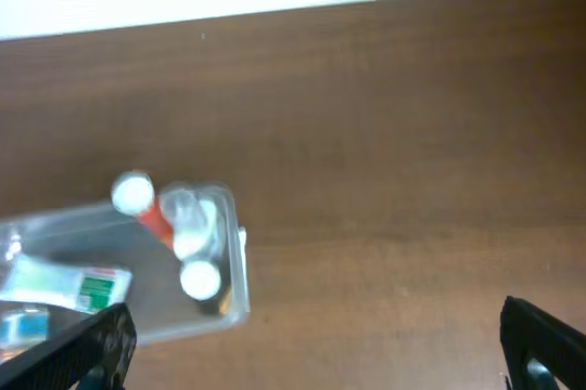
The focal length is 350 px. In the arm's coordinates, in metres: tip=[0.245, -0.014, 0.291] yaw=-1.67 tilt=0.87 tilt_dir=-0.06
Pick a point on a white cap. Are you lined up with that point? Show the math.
White cap: pixel (201, 277)
Going straight down, the gripper lands at: (316, 349)
Offset right in the picture ≈ -0.094 m
Offset up in the picture ≈ 0.051 m
Picture right, in the arm's axes = (cos(yaw), sin(yaw)) = (cos(-1.67), sin(-1.67)) = (-0.099, -0.995)
Picture up, in the arm's axes = (-sin(yaw), cos(yaw)) = (0.995, -0.099)
Move = offset right · picture right + offset up · picture up = -0.094 · (-0.099, -0.995) + 0.051 · (0.995, -0.099) = (0.060, 0.088) m
Goal = tip + move = (0.245, -0.014) + (0.060, 0.088) = (0.305, 0.074) m
Distance to move = √(0.060² + 0.088²) = 0.107 m
Lined up (within 0.02 m)? 0.107 ≥ 0.02, so no
